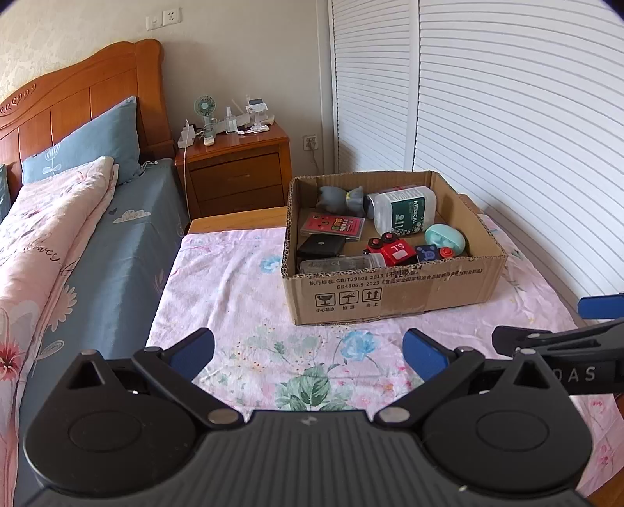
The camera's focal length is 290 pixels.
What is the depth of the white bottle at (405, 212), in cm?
41.0
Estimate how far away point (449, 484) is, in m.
0.04
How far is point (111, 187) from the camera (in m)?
0.86
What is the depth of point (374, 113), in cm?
101.4
